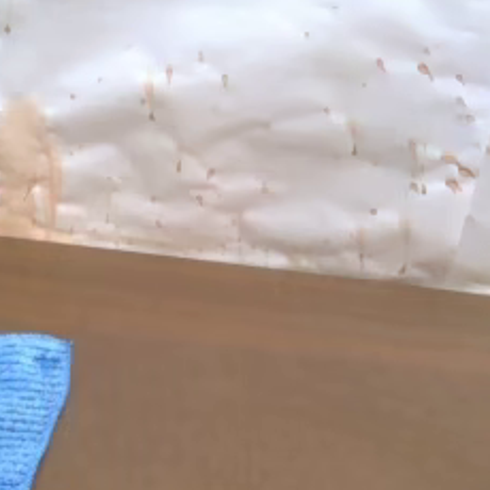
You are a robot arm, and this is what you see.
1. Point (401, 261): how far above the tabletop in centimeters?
It's 1.9cm up.
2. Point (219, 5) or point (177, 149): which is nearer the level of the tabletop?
It's point (177, 149).
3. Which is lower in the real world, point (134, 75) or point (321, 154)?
Point (321, 154) is lower.
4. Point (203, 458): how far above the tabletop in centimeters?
Its height is 0.0cm.
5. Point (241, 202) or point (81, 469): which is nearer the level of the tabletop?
Point (81, 469) is lower.
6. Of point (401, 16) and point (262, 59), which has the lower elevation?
Point (262, 59) is lower.
